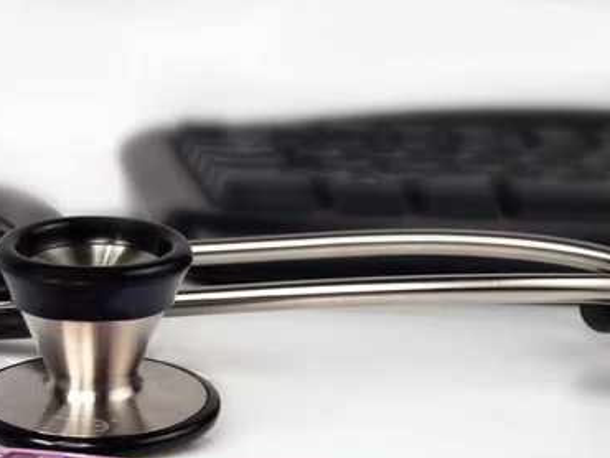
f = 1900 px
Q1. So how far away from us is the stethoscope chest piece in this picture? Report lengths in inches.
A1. The stethoscope chest piece has a depth from the camera of 13.1 inches.

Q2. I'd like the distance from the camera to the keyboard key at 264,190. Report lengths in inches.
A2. From the viewpoint of this photo, the keyboard key at 264,190 is 15.3 inches away.

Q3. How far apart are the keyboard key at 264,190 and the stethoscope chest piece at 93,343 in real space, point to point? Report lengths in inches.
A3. From the keyboard key at 264,190 to the stethoscope chest piece at 93,343 it is 2.9 inches.

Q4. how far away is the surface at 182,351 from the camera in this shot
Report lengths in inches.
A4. In camera coordinates, the surface at 182,351 has a depth of 14.8 inches.

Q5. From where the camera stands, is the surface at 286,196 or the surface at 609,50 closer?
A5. Measured from the camera, the closer of the surface at 286,196 and the surface at 609,50 is the surface at 286,196.

